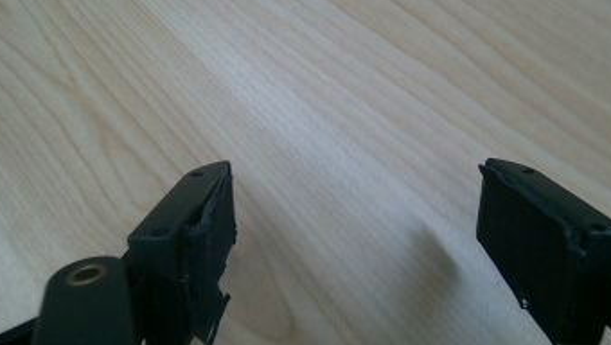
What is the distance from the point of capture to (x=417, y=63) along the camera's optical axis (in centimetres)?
14.5

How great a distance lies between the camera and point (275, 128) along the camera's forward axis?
0.13 metres

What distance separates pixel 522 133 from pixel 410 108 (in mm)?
41

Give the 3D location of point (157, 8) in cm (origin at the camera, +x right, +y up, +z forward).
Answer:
(-5.6, 6.2, 14.8)

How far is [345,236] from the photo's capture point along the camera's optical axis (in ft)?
0.38

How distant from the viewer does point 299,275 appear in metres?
0.11

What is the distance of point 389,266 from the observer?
0.11 metres

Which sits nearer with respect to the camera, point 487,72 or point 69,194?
point 69,194

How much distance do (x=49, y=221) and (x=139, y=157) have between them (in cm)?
2.9

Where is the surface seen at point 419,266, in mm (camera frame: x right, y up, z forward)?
(34, -28, 114)

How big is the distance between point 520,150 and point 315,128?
72 mm

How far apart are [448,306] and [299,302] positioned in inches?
1.67

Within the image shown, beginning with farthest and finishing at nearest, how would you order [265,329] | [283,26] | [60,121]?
[283,26], [60,121], [265,329]

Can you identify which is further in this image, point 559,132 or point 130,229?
point 559,132

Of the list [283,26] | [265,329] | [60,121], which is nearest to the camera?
[265,329]

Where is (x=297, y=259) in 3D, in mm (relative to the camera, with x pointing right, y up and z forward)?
(-2, -25, 113)

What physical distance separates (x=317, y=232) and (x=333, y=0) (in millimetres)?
96

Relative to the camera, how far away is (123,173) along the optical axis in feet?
0.40

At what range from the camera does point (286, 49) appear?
0.472 feet

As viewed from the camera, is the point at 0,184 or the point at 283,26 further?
the point at 283,26

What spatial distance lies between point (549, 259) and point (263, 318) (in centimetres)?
7.1

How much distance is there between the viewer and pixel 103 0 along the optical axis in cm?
14.7

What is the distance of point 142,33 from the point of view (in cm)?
14.2
